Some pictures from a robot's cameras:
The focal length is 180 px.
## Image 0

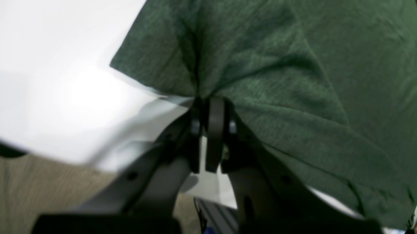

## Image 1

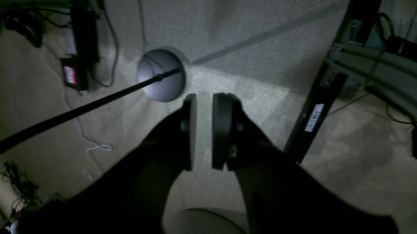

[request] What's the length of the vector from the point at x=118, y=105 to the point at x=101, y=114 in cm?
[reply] ~14.0 cm
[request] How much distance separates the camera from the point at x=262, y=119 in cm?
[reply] Roughly 65.6 cm from the viewpoint.
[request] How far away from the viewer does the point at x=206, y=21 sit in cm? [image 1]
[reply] 58.9 cm or so.
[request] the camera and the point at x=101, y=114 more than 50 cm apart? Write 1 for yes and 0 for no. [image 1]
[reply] 1
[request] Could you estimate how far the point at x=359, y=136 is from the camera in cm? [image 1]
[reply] Approximately 56.0 cm.
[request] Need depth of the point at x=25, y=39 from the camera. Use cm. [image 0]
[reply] It's about 9.3 cm away.
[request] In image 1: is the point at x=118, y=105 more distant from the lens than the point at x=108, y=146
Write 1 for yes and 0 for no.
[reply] 0
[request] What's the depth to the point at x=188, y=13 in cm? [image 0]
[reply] Approximately 11.3 cm.
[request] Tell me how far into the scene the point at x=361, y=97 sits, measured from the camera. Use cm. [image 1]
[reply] It's 51.9 cm away.
